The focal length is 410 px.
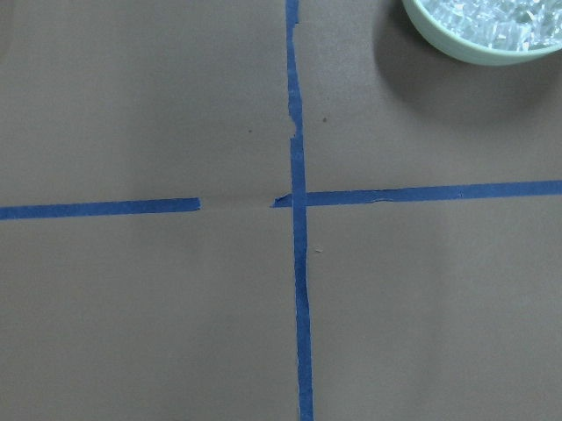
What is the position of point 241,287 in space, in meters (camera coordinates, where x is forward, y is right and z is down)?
(0.290, -0.029, 0.056)

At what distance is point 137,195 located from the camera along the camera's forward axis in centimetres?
30.0

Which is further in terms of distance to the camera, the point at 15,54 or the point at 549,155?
the point at 15,54

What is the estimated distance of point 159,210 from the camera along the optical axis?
298 millimetres

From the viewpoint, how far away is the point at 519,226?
0.925ft

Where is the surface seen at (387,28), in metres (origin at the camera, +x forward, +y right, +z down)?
(0.299, 0.078, -0.133)

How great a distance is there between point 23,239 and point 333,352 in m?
0.24

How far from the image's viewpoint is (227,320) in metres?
0.29

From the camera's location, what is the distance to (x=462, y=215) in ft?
0.94

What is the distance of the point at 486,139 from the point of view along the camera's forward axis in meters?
0.29

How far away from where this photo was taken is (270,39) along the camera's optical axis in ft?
0.99

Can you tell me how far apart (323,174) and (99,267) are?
0.18 meters

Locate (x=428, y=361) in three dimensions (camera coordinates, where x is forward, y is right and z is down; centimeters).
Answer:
(27.9, 10.1, 10.5)

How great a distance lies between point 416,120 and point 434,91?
0.082 ft

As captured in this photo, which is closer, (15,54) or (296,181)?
(296,181)

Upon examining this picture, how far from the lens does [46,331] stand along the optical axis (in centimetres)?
29.6

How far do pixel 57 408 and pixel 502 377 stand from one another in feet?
1.03

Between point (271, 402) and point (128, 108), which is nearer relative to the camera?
point (271, 402)

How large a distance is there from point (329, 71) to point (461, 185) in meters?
0.12

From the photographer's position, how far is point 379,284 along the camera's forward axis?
285mm

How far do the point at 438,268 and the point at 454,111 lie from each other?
113mm
